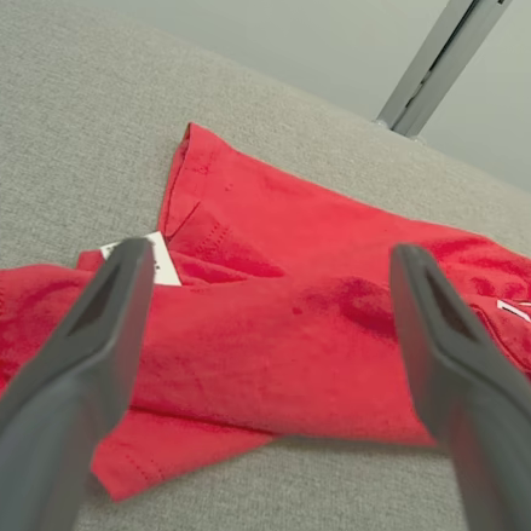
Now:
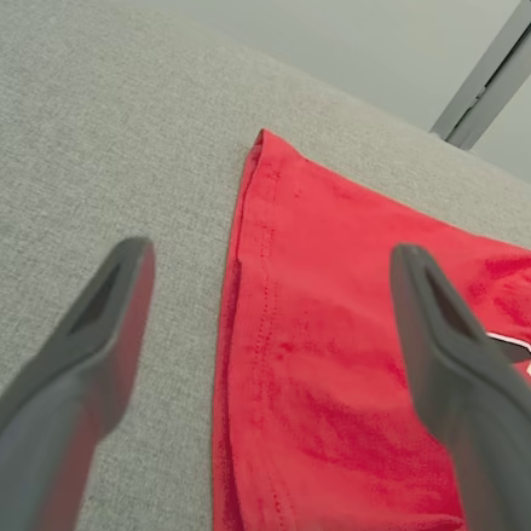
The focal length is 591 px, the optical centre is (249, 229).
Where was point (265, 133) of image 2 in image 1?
[193, 127]
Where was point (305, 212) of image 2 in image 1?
[235, 206]
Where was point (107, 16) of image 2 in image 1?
[28, 13]
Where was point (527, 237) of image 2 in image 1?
[465, 220]
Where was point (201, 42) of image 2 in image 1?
[130, 37]
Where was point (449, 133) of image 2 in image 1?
[394, 120]
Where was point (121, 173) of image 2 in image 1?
[39, 175]
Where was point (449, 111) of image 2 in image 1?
[393, 98]
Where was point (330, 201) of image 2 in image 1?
[262, 193]
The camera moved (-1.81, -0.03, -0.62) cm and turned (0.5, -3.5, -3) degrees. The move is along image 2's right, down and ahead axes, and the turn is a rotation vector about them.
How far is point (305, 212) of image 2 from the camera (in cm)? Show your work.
In image 1: (235, 206)
Lens distortion: small
With the camera's turn undone = (235, 206) rotated by (-0.5, 3.5, 3) degrees = (272, 211)
Parallax in x = 272 − 305 = -33 px
Pixels from centre = 272 − 249 = 23 px
Depth = (focal length × move right − pixels from centre × move ahead) / parallax = (591 × (-1.81) − 23 × (-0.62)) / (-33) = (-1069.71 − (-14.26)) / (-33) = -1055.45 / (-33) = 32.0 cm
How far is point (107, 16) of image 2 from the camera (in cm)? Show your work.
In image 1: (28, 13)
Lens distortion: small
With the camera's turn undone = (28, 13) rotated by (-0.5, 3.5, 3) degrees = (80, 13)
Parallax in x = 80 − 107 = -27 px
Pixels from centre = 80 − 249 = -169 px
Depth = (focal length × move right − pixels from centre × move ahead) / parallax = (591 × (-1.81) − (-169) × (-0.62)) / (-27) = (-1069.71 − 104.78) / (-27) = -1174.49 / (-27) = 43.5 cm
